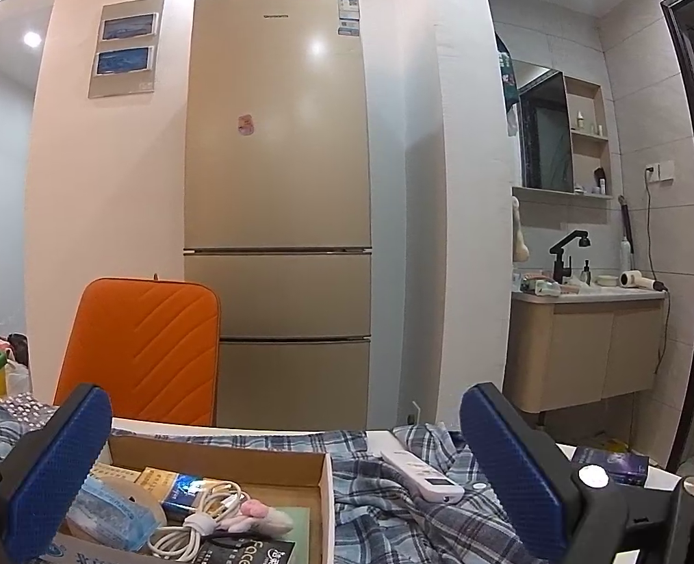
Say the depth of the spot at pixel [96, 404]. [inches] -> 3.6 inches from the camera.
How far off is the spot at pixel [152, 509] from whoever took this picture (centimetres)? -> Roughly 27.3 centimetres from the viewpoint.
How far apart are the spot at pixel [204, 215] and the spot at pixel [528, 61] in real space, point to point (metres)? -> About 1.694 metres.
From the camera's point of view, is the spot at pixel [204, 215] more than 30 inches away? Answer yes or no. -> yes
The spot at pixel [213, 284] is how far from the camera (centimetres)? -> The depth is 111.0 centimetres.
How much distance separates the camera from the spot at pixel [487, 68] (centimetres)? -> Close to 124.9 centimetres.
